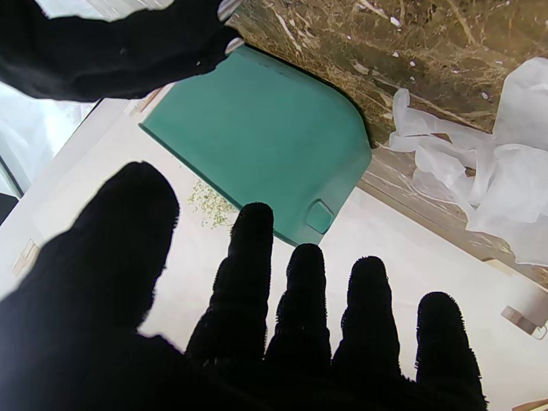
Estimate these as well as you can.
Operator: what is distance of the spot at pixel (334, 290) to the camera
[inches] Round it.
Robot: 24 in, roughly.
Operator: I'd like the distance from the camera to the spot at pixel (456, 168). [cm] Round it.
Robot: Around 24 cm.
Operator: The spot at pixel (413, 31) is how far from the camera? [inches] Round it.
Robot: 7 in, roughly.
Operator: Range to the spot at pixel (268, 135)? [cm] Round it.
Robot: Depth: 30 cm.
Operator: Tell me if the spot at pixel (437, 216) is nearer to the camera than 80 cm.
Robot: Yes
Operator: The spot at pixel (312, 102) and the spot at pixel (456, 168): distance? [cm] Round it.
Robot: Looks like 14 cm.
